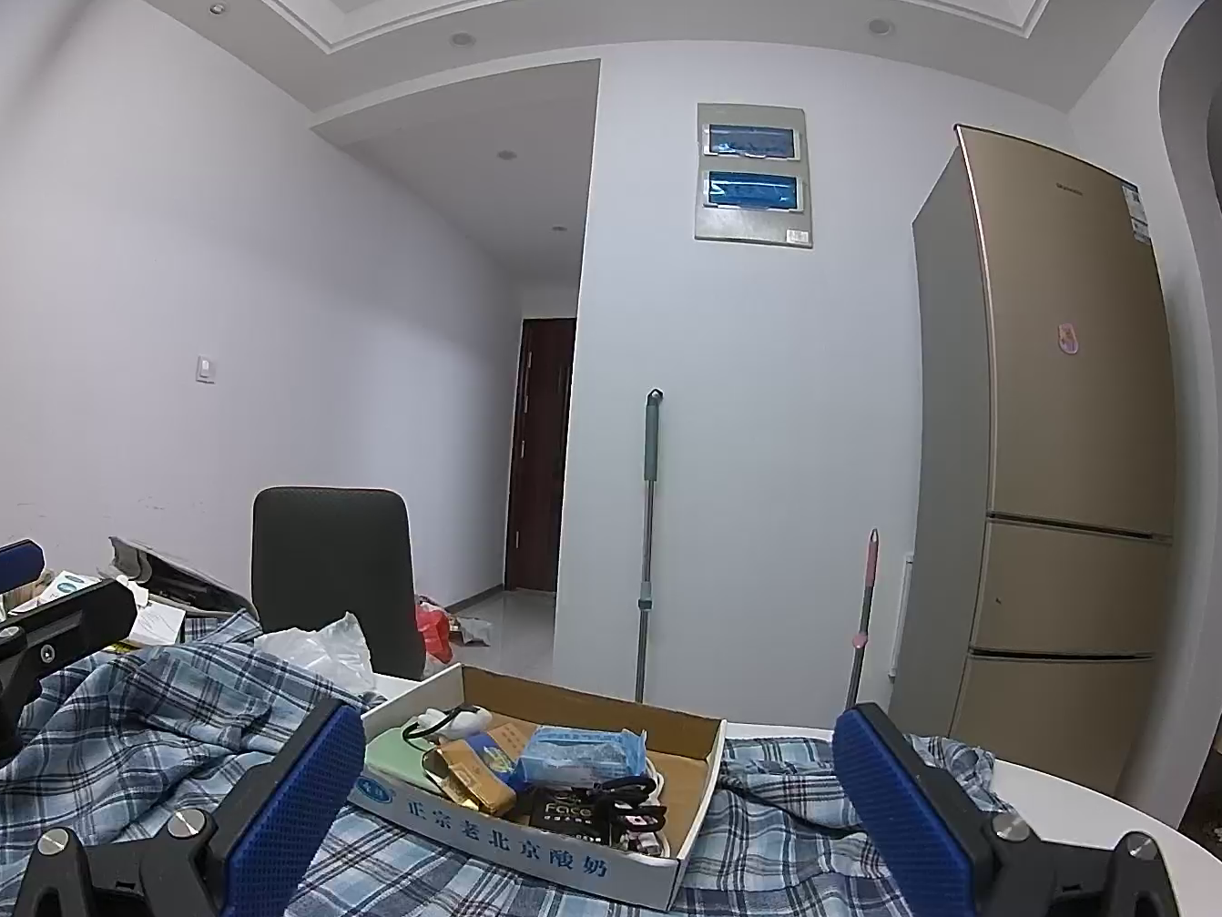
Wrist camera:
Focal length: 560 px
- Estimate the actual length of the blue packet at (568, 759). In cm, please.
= 8
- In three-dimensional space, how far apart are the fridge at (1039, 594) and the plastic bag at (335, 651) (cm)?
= 112
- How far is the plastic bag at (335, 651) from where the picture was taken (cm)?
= 51
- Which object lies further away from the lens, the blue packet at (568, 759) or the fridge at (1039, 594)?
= fridge
